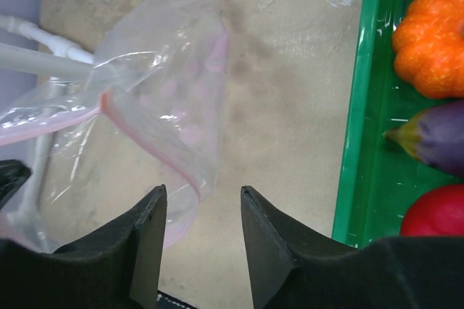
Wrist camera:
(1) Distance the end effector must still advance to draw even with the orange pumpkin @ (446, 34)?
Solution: Approximately 105mm.
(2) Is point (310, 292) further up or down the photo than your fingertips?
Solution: Down.
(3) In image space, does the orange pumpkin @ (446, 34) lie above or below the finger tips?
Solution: Above.
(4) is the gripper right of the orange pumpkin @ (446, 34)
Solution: no
